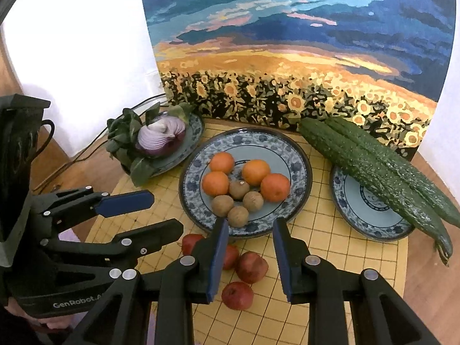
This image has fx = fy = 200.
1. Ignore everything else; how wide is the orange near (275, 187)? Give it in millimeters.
Approximately 34 mm.
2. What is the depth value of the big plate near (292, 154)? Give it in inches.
It's 10.6 in away.
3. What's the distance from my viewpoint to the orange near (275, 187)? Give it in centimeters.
I'd estimate 21.7 cm.
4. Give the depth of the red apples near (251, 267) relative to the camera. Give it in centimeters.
The depth is 17.2 cm.
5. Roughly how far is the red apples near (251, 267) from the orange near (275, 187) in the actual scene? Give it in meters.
Roughly 0.090 m.
